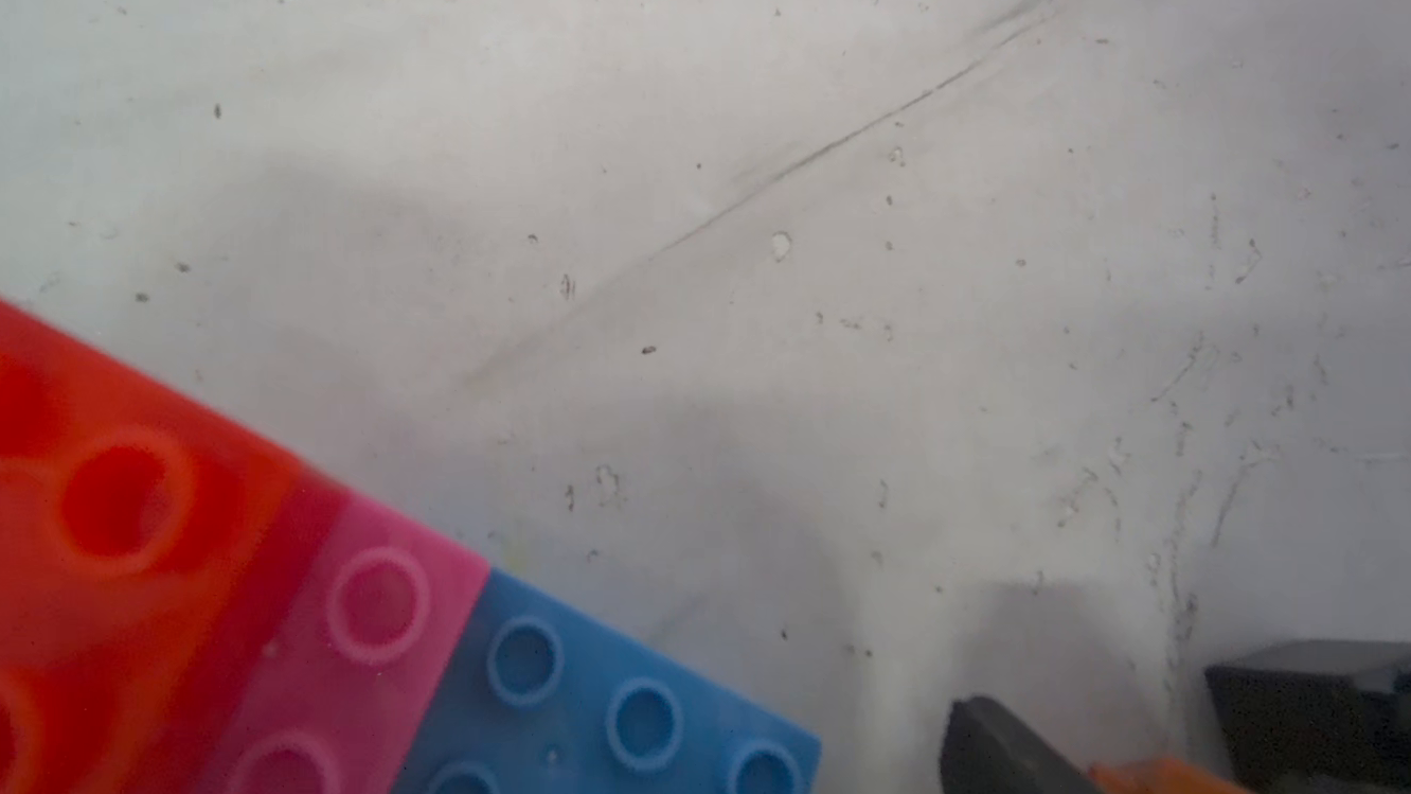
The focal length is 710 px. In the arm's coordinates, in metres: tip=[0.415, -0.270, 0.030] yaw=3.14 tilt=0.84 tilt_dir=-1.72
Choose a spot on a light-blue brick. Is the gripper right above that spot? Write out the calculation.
Light-blue brick: at (617, 766)
Spot straight below the gripper: (603, 739)
Gap right in the image ≈ -0.001 m
Gap up in the image ≈ -0.001 m
Image right, in the arm's axes = (cos(yaw), sin(yaw)) = (cos(3.14), sin(3.14)) = (-1.000, 0.002)
Image up, in the arm's axes = (-sin(yaw), cos(yaw)) = (-0.002, -1.000)
Move = gap right × image right + gap up × image up = -0.001 × (-1.000, 0.002) + (-0.001) × (-0.002, -1.000) = (0.001, 0.001) m
Target = tip + move = (0.415, -0.270) + (0.001, 0.001) = (0.416, -0.269) m
Length of the move = √(0.001² + 0.001²) = 0.001 m
Lined up (within 0.02 m)? 0.001 < 0.02, so yes
